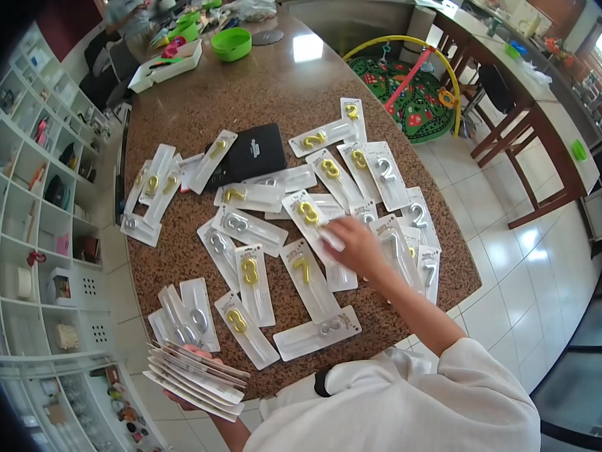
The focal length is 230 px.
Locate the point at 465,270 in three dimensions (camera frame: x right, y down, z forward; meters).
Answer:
(0.369, 0.101, 0.420)

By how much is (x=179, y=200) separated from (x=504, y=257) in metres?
1.978

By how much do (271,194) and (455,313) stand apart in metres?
1.385

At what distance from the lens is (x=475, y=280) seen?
0.410 metres

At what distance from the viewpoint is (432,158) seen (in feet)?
4.817

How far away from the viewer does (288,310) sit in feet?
1.398

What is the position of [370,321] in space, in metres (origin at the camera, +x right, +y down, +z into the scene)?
(0.133, 0.186, 0.410)

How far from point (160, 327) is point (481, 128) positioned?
2446mm

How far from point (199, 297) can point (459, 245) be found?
1.917 feet

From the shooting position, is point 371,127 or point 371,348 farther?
point 371,127

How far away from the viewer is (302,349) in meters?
0.396

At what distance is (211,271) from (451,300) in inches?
20.55

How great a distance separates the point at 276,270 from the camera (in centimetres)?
45.0

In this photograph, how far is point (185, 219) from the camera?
494 mm

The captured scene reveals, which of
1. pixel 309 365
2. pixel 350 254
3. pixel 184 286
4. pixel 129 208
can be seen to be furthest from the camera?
pixel 129 208

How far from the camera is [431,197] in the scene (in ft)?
1.544

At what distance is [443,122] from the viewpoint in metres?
1.295

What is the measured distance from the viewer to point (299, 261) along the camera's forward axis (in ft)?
1.469

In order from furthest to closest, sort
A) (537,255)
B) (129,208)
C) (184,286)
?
(537,255)
(129,208)
(184,286)

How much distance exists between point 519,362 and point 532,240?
1.000 m

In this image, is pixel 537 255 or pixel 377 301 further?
pixel 537 255

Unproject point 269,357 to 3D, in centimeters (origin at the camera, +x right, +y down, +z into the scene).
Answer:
(-6.6, 25.4, 39.7)

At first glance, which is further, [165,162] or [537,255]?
[537,255]
